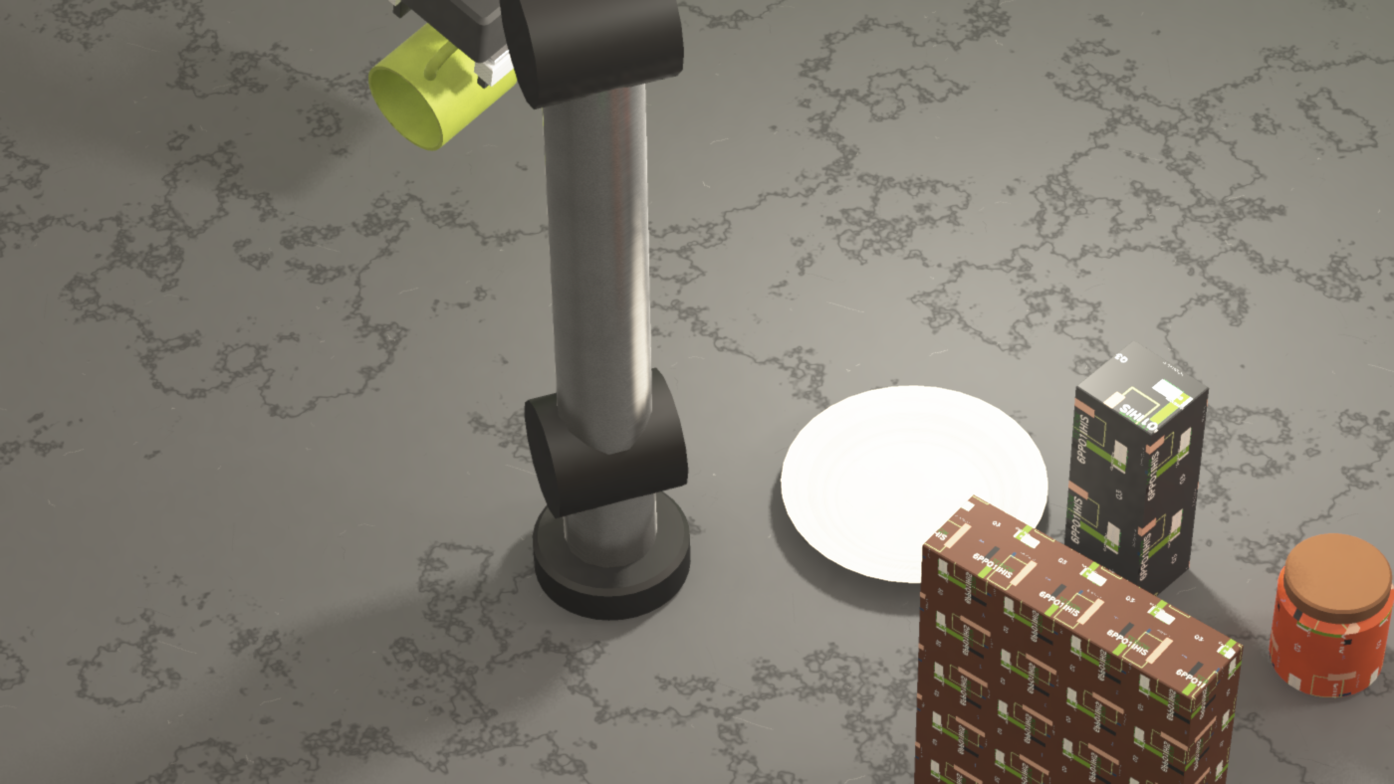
Operator: At what distance from the camera does the surface at (432,455) appear? No need to be exact.
Robot: 2.9 metres
Operator: How far away does the mug near (431,89) sit from the point where this was shot? No need to be exact.
Robot: 2.9 metres
Operator: Find out if the plate near (904,475) is farther than 1 metre from the camera
Robot: yes
Operator: Need depth of the box near (1136,468) from the camera. No need to be exact.
Robot: 2.6 metres
